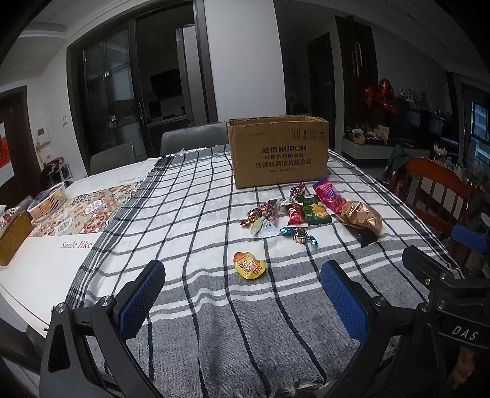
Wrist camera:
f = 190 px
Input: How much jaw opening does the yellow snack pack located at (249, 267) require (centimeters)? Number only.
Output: 3.2
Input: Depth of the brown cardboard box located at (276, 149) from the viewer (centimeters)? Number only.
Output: 39.9
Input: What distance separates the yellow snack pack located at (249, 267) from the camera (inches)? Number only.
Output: 9.3
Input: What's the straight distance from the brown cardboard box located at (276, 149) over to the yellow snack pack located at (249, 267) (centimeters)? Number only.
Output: 27.1
